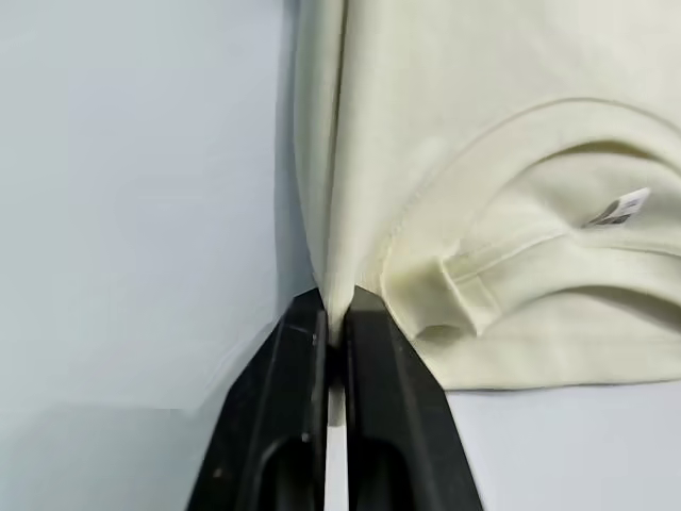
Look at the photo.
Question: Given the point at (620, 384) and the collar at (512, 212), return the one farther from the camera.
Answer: The point at (620, 384).

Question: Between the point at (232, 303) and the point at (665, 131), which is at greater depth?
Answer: The point at (665, 131).

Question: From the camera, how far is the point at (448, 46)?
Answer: Approx. 9.9 cm.

